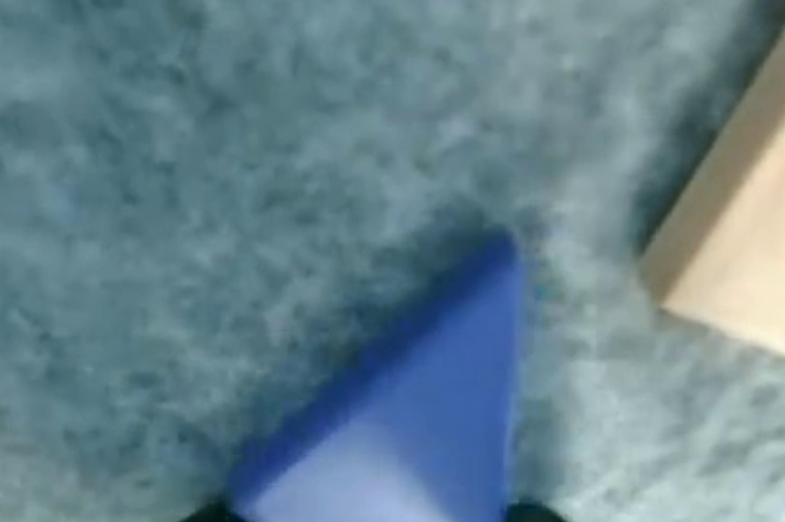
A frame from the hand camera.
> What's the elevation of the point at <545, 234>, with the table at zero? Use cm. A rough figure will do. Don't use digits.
zero centimetres
